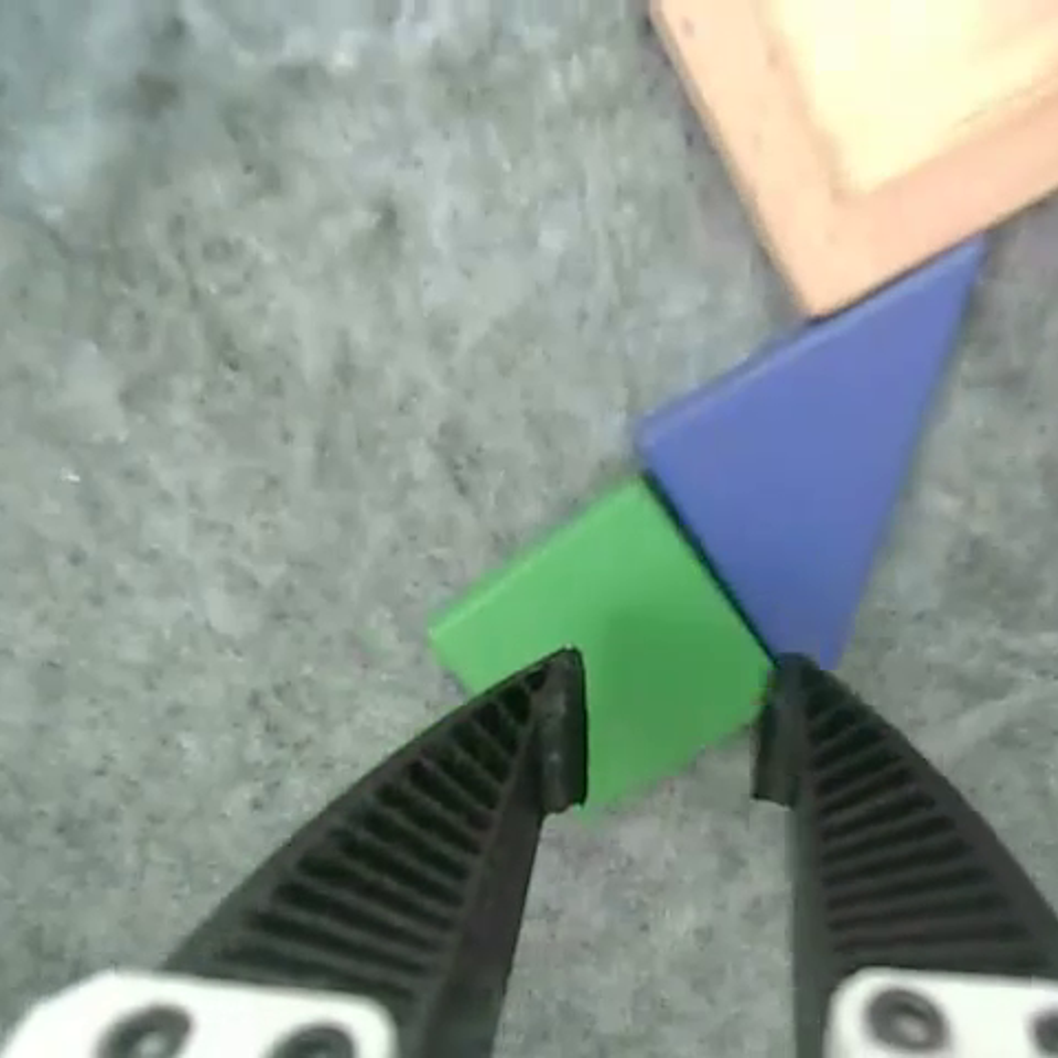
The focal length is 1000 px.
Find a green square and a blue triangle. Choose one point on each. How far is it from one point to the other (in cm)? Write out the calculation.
Green square: at (616, 585), depth: about 13.1 cm
Blue triangle: at (779, 463), depth: about 12.7 cm
Difference across the image: about 2.6 cm
Depth difference = 13.1 - 12.7 = 0.4 cm
Distance = sqrt(difference across the image^2 + depth difference^2) = sqrt(2.6^2 + 0.4^2) = 2.6 cm
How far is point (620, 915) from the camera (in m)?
0.156
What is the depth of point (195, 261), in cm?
12.5
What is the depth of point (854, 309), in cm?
12.2
